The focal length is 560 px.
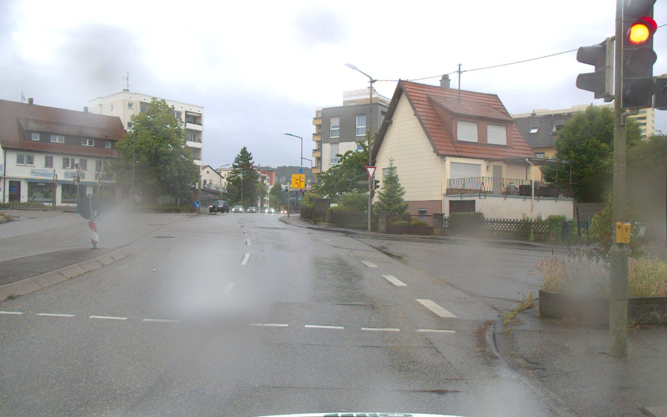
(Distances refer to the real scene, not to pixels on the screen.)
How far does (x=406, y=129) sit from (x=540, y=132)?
25158mm

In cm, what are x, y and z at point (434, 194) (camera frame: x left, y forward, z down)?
(-566, 3341, -58)

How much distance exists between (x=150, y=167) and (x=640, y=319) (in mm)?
72464

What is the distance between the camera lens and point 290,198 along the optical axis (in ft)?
205

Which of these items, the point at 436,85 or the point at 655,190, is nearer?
the point at 655,190

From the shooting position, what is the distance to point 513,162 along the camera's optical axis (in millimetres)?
35709

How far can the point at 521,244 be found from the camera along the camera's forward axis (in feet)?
79.7

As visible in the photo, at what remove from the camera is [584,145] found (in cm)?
3950

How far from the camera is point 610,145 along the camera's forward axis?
3908 centimetres

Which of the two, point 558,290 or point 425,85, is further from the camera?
point 425,85

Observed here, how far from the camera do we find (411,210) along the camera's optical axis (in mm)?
35295

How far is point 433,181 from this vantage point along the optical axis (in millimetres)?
33499

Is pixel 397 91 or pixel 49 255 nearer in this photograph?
pixel 49 255

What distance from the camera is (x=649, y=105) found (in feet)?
17.2

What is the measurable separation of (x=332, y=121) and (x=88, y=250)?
52.1 m

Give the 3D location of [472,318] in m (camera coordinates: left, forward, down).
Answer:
(-1.87, 7.82, 1.50)

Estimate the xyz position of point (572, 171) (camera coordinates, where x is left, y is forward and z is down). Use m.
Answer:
(-16.66, 40.01, -2.26)

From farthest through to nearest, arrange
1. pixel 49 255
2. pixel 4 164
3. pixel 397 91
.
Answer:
1. pixel 4 164
2. pixel 397 91
3. pixel 49 255

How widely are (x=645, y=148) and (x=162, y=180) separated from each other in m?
60.4

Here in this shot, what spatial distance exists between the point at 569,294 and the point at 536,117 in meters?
55.6

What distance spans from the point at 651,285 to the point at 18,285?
29.7 ft

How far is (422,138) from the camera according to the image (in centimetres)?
3449

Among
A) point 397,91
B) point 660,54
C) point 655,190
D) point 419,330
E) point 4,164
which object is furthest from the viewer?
point 4,164
